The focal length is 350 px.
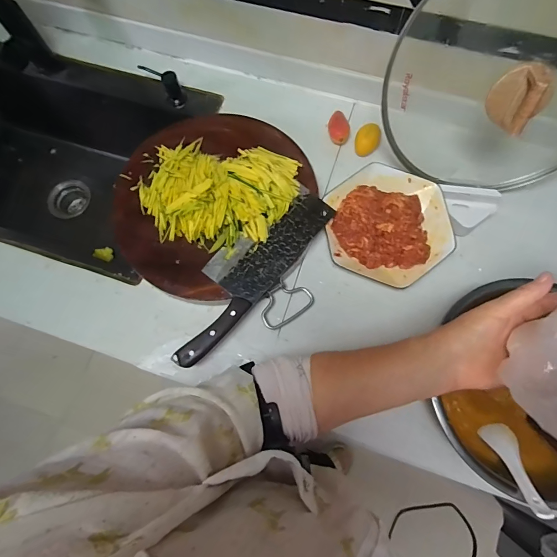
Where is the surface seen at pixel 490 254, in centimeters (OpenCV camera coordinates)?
(34.3, -3.9, 56.9)

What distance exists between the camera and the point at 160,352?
1.756 feet

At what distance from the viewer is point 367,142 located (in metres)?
0.61

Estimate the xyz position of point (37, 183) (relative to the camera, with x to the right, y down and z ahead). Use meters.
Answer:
(-0.709, -0.280, 1.039)

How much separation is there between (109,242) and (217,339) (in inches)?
17.63

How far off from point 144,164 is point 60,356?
0.94m

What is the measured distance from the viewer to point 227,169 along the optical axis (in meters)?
0.53

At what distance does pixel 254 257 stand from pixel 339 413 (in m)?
0.27

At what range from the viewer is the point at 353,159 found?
0.64m

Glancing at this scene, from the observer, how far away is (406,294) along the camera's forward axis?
56.1 centimetres

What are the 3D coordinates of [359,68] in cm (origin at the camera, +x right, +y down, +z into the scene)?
(14.3, -37.0, 62.3)

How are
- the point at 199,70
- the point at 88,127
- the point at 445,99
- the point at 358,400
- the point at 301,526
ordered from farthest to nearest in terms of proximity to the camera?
1. the point at 88,127
2. the point at 199,70
3. the point at 445,99
4. the point at 358,400
5. the point at 301,526

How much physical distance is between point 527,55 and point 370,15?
0.753 feet

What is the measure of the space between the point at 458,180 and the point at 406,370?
40.1 centimetres

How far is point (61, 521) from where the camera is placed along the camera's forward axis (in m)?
0.16

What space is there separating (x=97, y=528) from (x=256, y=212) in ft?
1.39

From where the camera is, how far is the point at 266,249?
1.756 feet

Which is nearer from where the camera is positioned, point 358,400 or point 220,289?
point 358,400

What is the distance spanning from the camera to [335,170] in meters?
0.63

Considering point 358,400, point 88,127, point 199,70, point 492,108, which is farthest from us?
point 88,127

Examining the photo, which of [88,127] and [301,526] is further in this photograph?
[88,127]

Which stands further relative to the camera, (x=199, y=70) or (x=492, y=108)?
(x=199, y=70)

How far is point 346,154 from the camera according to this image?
63.5 cm
